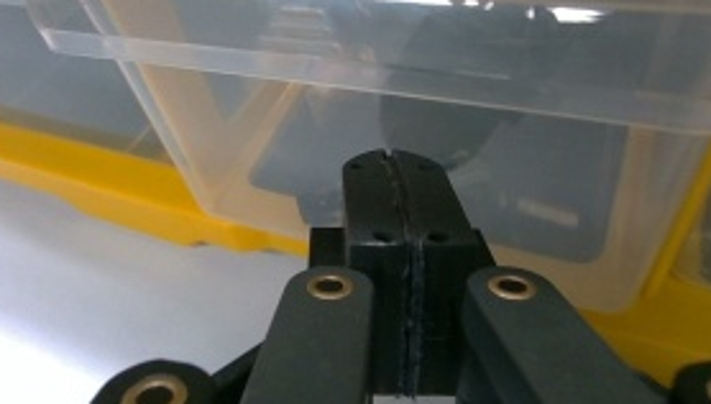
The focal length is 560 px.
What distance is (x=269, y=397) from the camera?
53mm

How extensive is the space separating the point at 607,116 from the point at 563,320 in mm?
24

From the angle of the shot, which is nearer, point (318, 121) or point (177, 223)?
point (318, 121)

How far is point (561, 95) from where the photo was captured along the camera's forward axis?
0.07 metres

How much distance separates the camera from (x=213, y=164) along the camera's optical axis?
0.14 metres

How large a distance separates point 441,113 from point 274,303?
0.10 m

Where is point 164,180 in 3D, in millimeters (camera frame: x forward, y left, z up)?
(172, 60, 7)

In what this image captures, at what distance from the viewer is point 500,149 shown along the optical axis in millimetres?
90

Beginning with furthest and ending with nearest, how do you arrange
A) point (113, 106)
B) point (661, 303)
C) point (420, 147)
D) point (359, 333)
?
point (113, 106)
point (661, 303)
point (420, 147)
point (359, 333)

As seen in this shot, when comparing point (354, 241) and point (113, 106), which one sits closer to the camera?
point (354, 241)

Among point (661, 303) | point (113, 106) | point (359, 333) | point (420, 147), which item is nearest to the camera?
point (359, 333)

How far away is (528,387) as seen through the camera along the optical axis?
57 millimetres

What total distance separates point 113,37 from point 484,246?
8.4 cm

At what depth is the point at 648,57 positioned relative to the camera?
5.8 cm

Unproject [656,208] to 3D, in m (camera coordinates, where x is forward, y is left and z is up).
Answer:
(0.088, -0.047, -0.001)

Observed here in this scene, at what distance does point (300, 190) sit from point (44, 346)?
103 mm

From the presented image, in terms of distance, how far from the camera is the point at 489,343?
0.214 ft

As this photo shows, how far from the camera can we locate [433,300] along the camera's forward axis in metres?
0.08

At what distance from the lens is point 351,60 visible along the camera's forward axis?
7.3 cm

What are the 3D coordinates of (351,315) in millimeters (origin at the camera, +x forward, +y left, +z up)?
(66, 0, -13)

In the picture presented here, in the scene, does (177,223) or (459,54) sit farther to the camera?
(177,223)

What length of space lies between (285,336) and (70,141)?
0.16 metres

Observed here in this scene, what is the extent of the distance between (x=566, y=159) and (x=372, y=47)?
3.6cm
